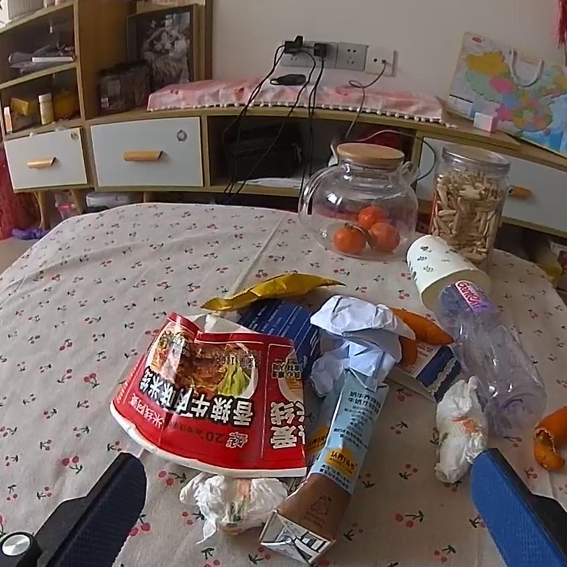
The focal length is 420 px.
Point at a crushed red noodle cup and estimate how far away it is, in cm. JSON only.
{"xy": [210, 400], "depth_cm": 24.0}
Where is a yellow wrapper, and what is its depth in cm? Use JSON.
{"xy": [274, 288], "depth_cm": 35.3}
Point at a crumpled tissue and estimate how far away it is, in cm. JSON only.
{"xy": [230, 501], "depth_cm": 22.0}
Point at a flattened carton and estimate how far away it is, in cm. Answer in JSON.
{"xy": [327, 471], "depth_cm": 20.8}
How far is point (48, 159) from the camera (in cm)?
103.0
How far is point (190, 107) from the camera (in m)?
0.943
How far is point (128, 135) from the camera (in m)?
0.975
